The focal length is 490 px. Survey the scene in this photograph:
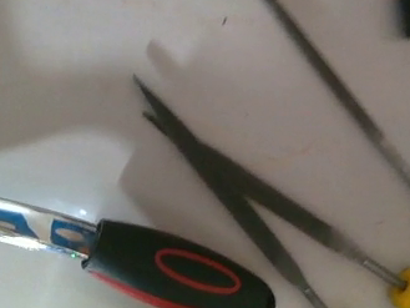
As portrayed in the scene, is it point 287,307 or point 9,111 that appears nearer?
point 9,111

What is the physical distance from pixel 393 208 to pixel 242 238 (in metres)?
0.06

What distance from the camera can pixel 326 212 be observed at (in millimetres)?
177

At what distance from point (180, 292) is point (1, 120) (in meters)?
0.08

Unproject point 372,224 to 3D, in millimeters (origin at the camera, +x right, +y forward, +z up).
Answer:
(63, 181, -27)

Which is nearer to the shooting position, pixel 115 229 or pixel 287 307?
pixel 115 229

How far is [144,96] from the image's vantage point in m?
0.16

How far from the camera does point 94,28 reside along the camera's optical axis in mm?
154

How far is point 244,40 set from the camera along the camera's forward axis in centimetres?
16.3

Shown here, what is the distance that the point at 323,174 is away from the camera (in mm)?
174

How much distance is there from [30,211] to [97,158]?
26 millimetres

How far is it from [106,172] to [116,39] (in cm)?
4.3

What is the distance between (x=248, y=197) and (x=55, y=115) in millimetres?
69

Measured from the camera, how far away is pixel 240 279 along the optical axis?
0.528ft

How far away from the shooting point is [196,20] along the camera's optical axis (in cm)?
15.9

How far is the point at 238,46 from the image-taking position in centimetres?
16.2

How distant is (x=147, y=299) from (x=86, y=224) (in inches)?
1.16

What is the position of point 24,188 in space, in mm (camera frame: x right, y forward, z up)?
(-57, 157, -11)

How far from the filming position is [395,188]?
0.18m

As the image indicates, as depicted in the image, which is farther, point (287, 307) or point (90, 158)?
point (287, 307)

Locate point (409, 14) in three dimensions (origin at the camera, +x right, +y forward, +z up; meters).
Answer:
(0.070, 0.163, 0.048)
